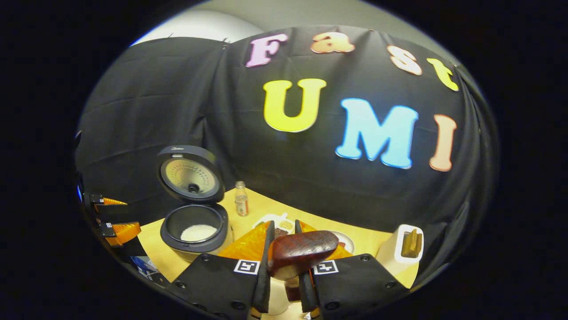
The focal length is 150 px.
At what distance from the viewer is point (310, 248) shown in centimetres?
6.2

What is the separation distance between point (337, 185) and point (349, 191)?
6.7cm

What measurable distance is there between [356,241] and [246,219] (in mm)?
527

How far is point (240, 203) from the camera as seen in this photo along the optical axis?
60.7cm

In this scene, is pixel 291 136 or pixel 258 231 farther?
pixel 291 136

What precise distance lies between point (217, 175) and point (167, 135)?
1.076 meters

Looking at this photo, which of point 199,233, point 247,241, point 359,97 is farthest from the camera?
point 359,97

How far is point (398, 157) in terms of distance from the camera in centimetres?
47.6

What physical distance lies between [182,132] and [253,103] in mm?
746

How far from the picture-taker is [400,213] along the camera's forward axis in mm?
487

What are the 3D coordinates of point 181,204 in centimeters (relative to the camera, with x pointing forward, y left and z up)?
(41.7, 39.5, -18.0)

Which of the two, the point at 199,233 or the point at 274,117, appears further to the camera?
the point at 274,117

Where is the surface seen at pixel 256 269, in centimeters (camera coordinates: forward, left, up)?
(5.8, 1.6, -6.8)

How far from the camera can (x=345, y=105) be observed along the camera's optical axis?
21.57 inches

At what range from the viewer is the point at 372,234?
490mm

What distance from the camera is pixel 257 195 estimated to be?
88.3 cm

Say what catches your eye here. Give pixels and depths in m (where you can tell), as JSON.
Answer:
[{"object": "chopstick holder", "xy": [401, 253]}, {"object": "small bottle", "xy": [241, 204], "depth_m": 0.610}, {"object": "open rice cooker", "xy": [195, 231], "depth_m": 0.411}]

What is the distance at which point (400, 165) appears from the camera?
1.555 feet
